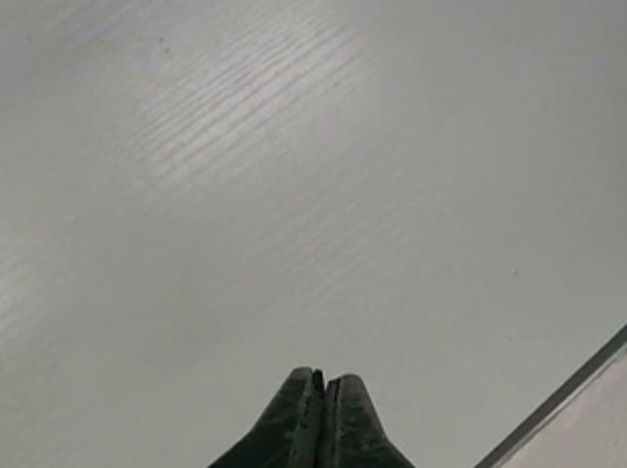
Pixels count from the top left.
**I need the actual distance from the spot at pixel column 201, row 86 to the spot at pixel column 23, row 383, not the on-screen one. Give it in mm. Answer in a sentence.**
They're about 114 mm apart.

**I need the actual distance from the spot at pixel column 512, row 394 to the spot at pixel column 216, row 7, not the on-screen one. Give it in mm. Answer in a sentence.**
They're about 231 mm apart.

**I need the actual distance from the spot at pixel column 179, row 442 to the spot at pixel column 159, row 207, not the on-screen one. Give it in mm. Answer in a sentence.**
They're about 91 mm apart.

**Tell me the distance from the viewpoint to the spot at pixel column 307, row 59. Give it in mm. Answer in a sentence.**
That's 283 mm.

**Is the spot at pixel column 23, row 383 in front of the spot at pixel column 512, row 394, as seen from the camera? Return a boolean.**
true

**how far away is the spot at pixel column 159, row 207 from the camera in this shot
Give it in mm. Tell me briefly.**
Looks like 270 mm.

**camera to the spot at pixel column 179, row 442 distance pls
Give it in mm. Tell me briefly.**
297 mm from the camera.

